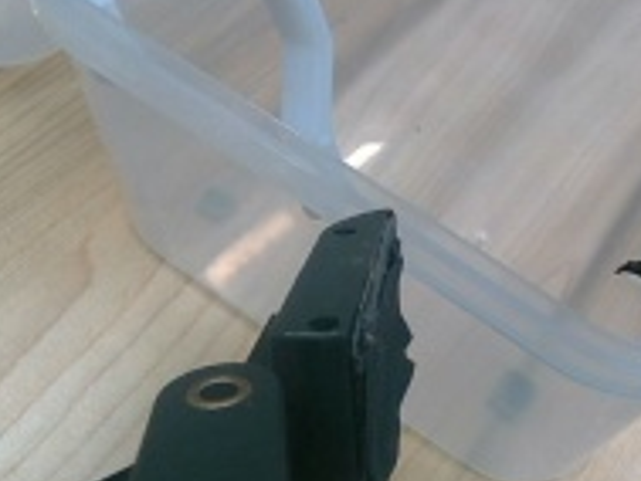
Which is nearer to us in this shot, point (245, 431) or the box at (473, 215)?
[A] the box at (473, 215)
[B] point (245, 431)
B
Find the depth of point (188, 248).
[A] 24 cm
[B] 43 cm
A
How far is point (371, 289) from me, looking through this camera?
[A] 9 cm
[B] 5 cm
A
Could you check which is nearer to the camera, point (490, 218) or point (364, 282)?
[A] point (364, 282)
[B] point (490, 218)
A
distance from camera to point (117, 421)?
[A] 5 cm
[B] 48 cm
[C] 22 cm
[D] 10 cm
C
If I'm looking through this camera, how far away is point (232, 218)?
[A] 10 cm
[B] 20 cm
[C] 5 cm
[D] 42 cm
B
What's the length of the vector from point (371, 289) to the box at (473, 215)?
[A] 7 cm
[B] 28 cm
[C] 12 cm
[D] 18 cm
D
